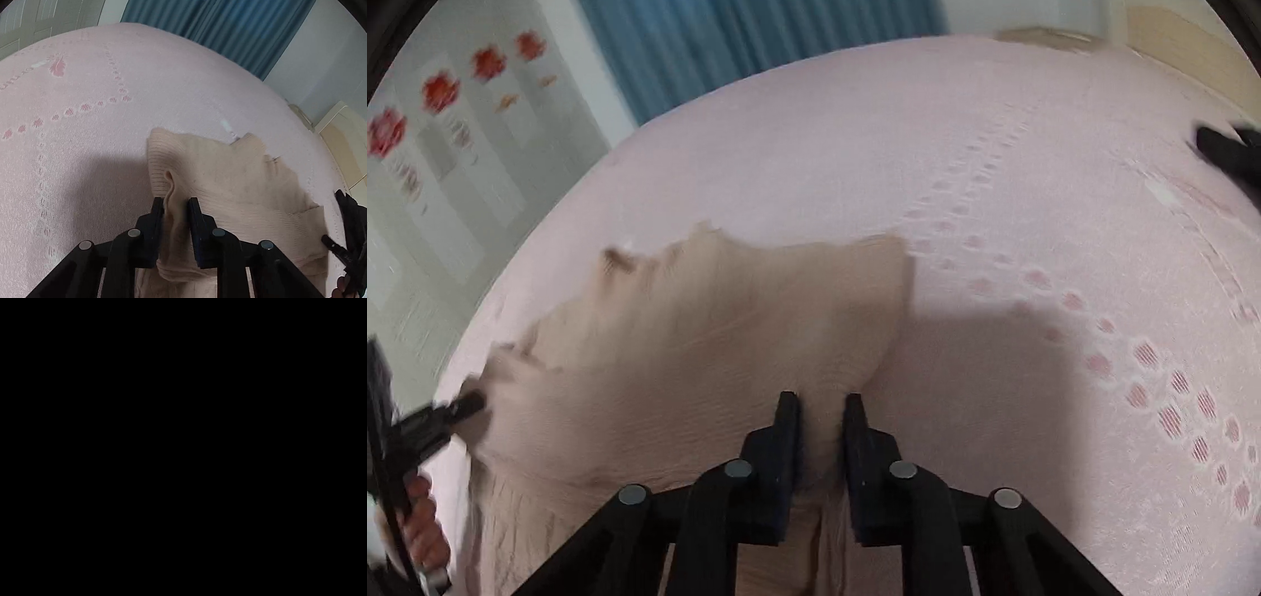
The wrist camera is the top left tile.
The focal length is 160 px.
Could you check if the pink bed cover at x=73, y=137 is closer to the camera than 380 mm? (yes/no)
Yes

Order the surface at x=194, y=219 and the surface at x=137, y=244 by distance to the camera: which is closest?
The surface at x=137, y=244

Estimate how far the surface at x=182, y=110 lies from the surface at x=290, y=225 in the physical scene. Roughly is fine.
270 mm

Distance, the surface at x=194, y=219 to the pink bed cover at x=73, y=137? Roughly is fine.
156 mm

